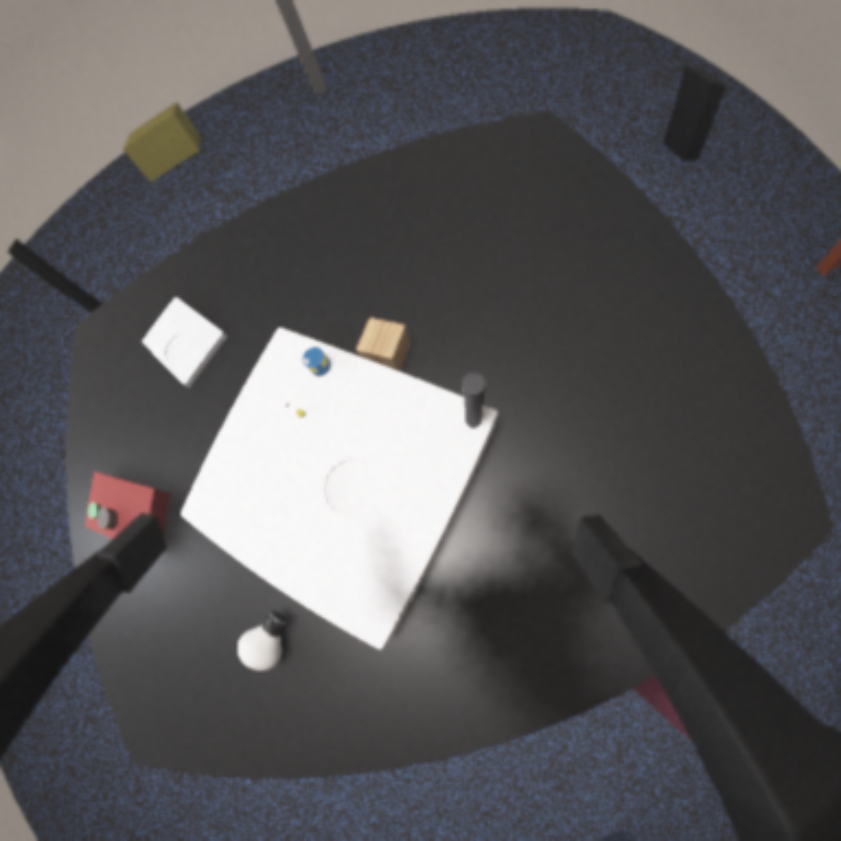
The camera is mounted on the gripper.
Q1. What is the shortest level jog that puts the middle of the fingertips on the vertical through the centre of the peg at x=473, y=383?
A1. 8.9 centimeters

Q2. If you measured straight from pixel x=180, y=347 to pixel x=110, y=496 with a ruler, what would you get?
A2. 19.1 centimeters

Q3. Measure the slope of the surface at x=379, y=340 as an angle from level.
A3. 1°

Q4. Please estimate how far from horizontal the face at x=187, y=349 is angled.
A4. 6°

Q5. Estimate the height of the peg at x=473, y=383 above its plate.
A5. 7.0 centimeters

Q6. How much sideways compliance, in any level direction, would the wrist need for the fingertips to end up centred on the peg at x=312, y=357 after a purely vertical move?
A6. 16.2 centimeters

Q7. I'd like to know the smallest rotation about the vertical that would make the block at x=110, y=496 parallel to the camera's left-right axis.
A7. 6°

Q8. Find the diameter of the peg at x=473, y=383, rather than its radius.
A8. 1.3 centimeters

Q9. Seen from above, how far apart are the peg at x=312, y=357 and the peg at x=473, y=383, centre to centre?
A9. 13.1 centimeters

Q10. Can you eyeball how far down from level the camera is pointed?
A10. 72°

